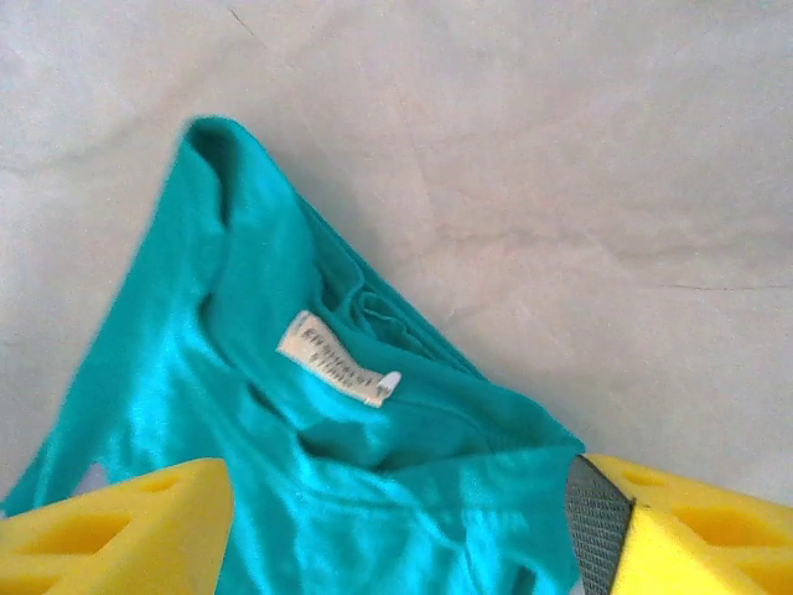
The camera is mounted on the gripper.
How far ahead of the fingertips, in the direction they point, is the cloth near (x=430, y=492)?
Answer: 4.8 centimetres
I need to line up with the cloth. How far sideways?
Answer: 1.1 centimetres to the right
